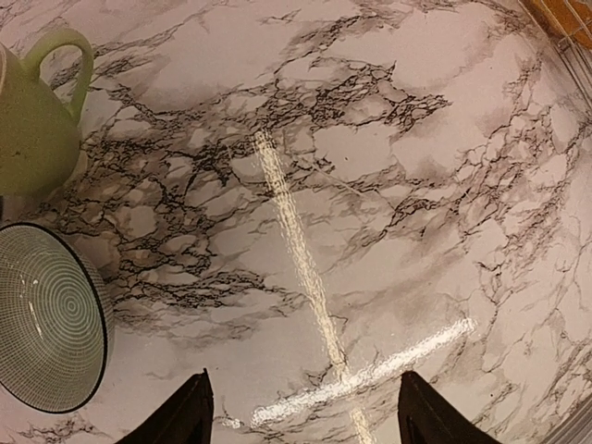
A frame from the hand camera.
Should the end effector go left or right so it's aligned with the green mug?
left

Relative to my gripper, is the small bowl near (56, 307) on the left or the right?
left

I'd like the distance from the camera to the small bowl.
177 mm

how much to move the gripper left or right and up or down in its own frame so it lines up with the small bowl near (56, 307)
182 mm to the left; 40 mm down

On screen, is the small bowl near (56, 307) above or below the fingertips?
above

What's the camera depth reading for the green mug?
128 mm

